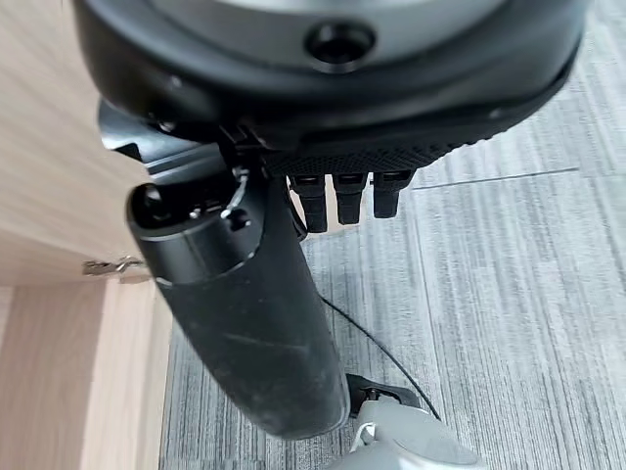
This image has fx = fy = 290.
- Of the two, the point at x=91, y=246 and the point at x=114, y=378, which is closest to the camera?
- The point at x=91, y=246.
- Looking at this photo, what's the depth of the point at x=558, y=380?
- 50.4 cm.
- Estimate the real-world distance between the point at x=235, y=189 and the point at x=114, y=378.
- 64.4 cm.
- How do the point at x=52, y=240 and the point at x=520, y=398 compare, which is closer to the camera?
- The point at x=52, y=240.
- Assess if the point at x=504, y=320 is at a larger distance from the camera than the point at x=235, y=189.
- Yep.
